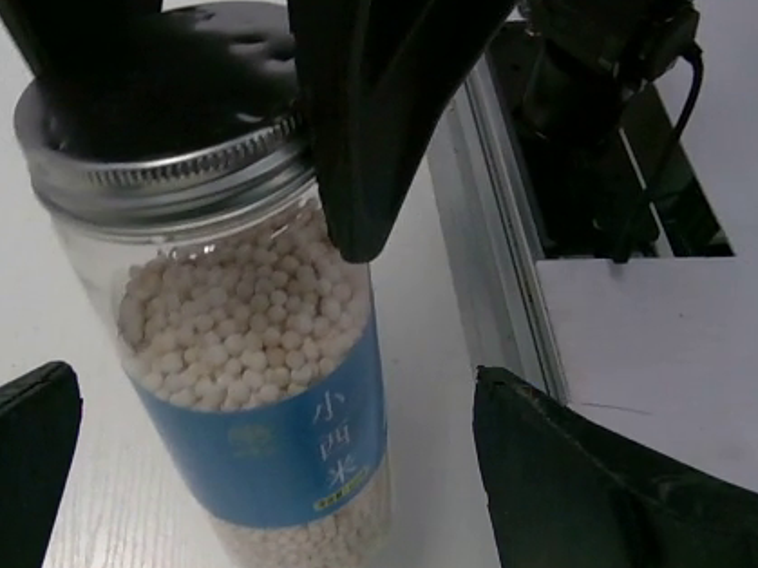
**Question:** Measure the sideways offset of the broad silver lid from the jaws. Use inches.
**Answer:** left by 0.5 inches

